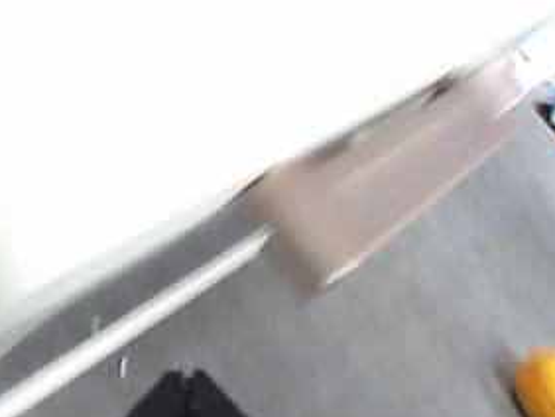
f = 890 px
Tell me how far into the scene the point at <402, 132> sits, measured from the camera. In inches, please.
around 9.5 inches
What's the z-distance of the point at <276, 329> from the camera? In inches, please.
around 18.5 inches
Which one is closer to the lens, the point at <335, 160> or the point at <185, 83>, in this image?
the point at <185, 83>
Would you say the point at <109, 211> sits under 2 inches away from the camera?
no
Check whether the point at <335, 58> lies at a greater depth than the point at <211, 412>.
yes
